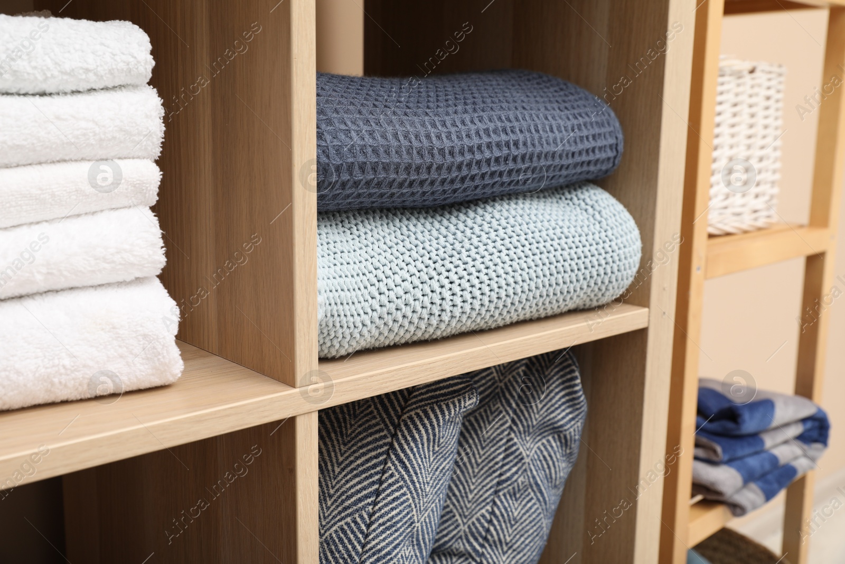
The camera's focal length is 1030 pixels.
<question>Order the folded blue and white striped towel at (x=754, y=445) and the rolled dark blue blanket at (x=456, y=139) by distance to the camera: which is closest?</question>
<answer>rolled dark blue blanket</answer>
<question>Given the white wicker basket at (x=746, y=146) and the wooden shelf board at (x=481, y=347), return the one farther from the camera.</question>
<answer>white wicker basket</answer>
